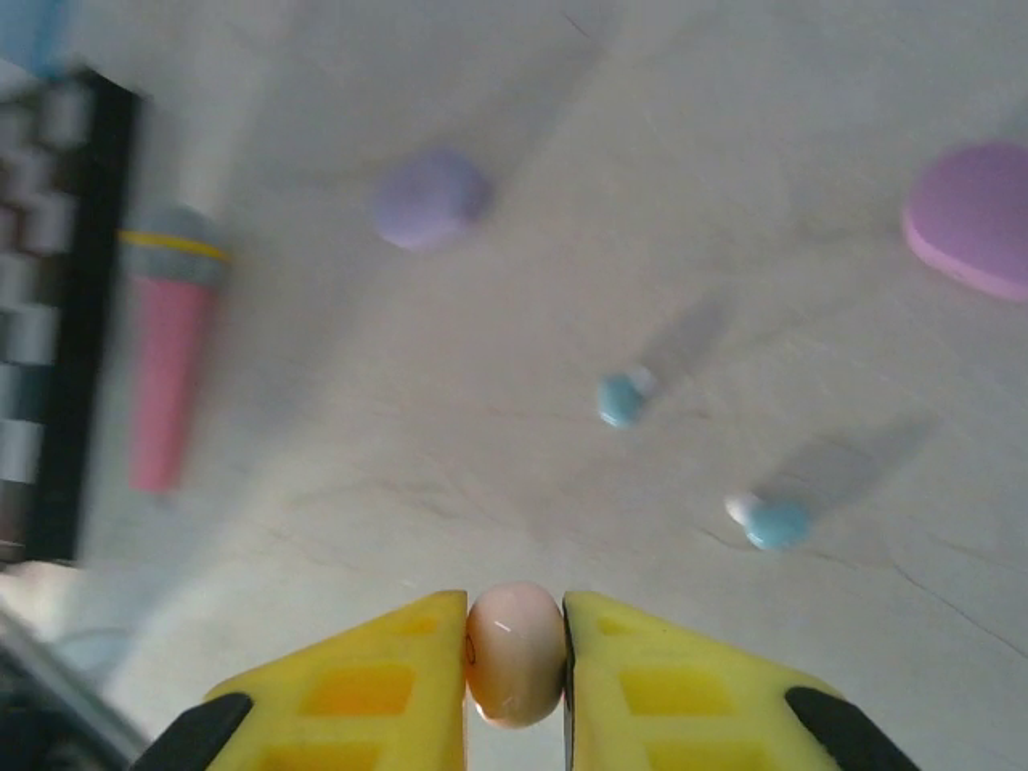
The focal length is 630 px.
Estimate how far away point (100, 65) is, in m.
0.514
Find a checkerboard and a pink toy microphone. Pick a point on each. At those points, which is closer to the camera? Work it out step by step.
Checkerboard: at (69, 127), depth ≈ 44.0 cm
Pink toy microphone: at (177, 257), depth ≈ 37.2 cm
Depths: 37.2 < 44.0
Closer to the camera: pink toy microphone
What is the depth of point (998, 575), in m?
0.205
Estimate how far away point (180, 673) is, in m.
0.375
